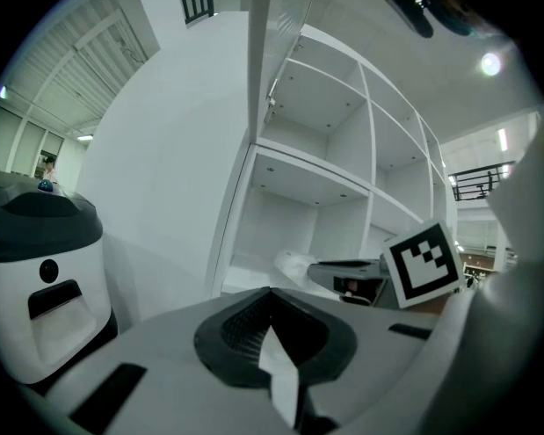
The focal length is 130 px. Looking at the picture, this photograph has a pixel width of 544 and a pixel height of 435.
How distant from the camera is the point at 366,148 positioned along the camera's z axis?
0.961 ft

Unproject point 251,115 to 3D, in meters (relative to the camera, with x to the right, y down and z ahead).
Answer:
(-0.027, -0.138, 0.153)

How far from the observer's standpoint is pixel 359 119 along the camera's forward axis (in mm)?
329

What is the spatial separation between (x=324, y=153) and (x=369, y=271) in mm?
528

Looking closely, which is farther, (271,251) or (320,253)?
(271,251)

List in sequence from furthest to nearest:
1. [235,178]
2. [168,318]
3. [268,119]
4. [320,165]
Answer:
[268,119] > [320,165] > [235,178] > [168,318]

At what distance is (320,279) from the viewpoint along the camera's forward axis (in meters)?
0.177

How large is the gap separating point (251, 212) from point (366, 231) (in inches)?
13.70

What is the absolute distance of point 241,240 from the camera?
44.8 centimetres

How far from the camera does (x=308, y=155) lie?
232 mm

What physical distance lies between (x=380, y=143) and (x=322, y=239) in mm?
499

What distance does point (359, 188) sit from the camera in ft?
0.833

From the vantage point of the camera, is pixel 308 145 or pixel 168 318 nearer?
pixel 168 318

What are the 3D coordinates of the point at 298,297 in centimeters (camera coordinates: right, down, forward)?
(1.9, 5.7, 8.4)

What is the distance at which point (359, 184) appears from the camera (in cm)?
25.3

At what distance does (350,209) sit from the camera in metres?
0.316

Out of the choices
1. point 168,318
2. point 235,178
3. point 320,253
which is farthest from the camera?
point 320,253

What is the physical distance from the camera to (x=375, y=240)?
56.6cm

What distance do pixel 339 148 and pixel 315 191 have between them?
0.242 m

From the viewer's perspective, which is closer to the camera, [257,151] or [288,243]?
[257,151]

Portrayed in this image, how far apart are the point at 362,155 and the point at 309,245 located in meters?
0.345

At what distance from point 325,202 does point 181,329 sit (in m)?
0.428

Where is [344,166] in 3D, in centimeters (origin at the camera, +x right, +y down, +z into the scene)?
(23.0, -16.4, 38.2)
